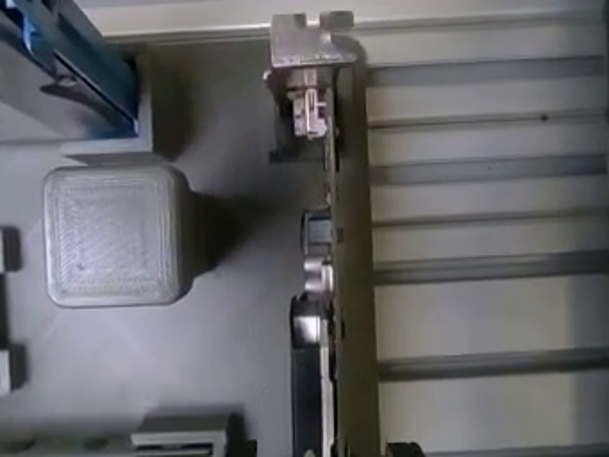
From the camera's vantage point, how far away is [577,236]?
0.286 meters

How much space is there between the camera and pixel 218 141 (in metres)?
0.278

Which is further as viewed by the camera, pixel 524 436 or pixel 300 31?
pixel 524 436

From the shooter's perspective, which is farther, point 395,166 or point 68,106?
point 395,166

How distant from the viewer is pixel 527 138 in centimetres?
28.6

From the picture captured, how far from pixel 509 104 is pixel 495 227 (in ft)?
0.162

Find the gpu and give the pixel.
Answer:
(336, 259)

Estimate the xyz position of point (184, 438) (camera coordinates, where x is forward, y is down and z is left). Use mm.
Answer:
(255, 77, 44)

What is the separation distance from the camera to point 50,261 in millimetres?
141

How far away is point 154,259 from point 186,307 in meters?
0.140

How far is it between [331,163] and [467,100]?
104mm

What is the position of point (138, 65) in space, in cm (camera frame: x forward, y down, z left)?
(24.1, -5.6, 5.7)

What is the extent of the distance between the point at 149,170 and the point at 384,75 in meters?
0.165

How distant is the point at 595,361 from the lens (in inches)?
11.27

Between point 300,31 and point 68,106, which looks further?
point 68,106

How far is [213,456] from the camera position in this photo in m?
0.256

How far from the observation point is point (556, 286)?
0.939 ft

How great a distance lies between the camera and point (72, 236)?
0.461 feet
